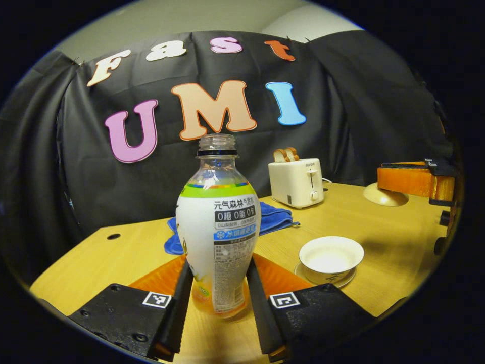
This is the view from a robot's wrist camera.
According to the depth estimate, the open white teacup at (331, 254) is 19.8 centimetres from the camera.
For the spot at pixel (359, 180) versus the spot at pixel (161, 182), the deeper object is the spot at pixel (359, 180).
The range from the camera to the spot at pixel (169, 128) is 59.7 centimetres.
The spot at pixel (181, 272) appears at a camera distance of 9.5 centimetres.
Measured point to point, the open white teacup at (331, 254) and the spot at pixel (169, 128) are 70.8 centimetres apart.
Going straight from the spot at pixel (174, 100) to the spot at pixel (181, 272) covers 73.3 centimetres.
